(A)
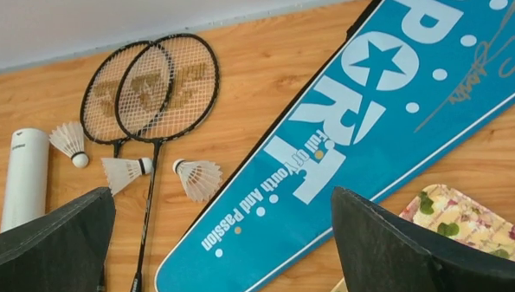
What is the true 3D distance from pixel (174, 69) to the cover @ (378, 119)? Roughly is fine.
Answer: ~38 cm
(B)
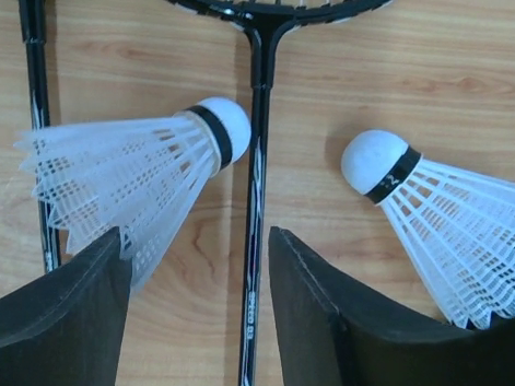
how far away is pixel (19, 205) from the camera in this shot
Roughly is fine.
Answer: ~18 cm
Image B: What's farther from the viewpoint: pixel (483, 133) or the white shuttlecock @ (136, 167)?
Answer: pixel (483, 133)
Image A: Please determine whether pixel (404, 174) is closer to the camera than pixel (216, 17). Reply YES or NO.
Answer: YES
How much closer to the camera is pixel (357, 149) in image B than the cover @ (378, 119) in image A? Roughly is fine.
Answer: 33 cm
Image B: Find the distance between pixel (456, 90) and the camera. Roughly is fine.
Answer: ~21 cm
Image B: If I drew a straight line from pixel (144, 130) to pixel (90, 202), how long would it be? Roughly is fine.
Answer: ~3 cm
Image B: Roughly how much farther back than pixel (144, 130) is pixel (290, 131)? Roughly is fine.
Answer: ~4 cm
